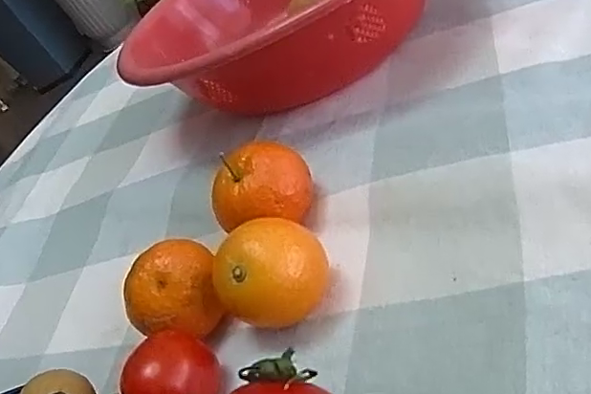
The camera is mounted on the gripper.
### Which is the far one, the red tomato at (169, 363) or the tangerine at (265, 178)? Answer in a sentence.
Depth comparison of the red tomato at (169, 363) and the tangerine at (265, 178): the farther is the tangerine.

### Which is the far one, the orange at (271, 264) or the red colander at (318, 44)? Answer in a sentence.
Depth comparison of the orange at (271, 264) and the red colander at (318, 44): the farther is the red colander.

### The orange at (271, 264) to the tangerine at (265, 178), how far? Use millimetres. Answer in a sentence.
The orange at (271, 264) and the tangerine at (265, 178) sit about 47 millimetres from each other.

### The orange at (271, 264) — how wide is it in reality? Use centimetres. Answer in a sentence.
The real width of the orange at (271, 264) is roughly 3.5 centimetres.

